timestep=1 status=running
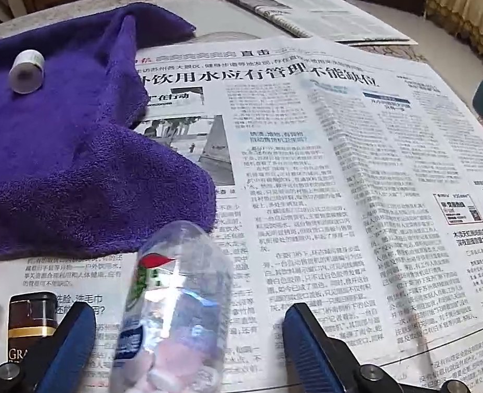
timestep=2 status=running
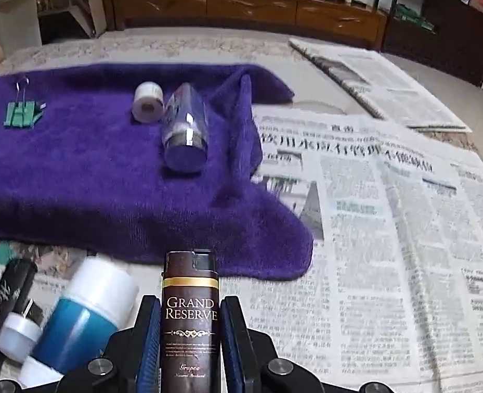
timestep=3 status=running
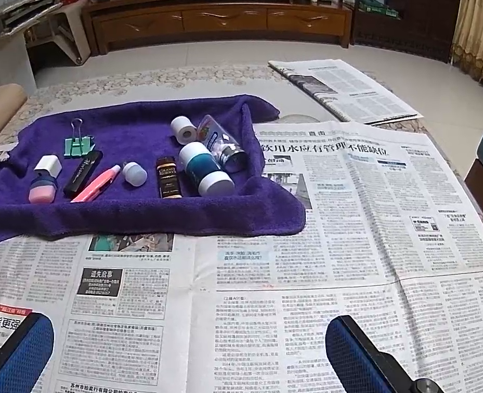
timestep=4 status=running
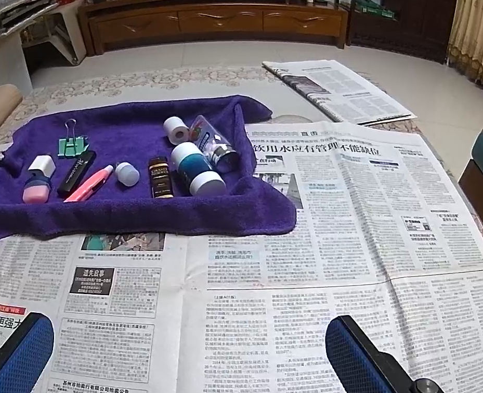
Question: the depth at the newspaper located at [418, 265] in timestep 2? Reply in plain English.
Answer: The depth is 8.1 inches.

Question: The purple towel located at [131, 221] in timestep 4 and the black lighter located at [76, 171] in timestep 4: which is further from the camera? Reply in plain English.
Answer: I'd go with the black lighter.

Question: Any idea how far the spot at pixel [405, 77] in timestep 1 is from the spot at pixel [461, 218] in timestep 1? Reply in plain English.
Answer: Around 6.7 inches.

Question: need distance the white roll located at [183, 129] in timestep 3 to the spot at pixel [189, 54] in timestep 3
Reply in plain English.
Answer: Just about 65.9 inches.

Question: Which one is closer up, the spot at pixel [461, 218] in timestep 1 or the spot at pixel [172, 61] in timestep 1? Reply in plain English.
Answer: The spot at pixel [461, 218] in timestep 1.

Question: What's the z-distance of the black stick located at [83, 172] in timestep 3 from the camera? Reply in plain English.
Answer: About 14.3 inches.

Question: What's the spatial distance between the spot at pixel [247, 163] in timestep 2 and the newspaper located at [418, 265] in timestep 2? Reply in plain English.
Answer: Around 5.7 inches.

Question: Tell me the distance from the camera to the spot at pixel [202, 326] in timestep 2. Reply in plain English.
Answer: About 4.1 inches.

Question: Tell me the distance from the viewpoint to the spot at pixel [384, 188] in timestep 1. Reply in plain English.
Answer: The spot at pixel [384, 188] in timestep 1 sits about 6.7 inches away.

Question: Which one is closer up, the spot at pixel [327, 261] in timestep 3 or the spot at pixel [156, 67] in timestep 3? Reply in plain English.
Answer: It looks like the spot at pixel [327, 261] in timestep 3 is nearer.

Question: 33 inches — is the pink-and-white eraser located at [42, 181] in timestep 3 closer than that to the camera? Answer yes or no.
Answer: Yes

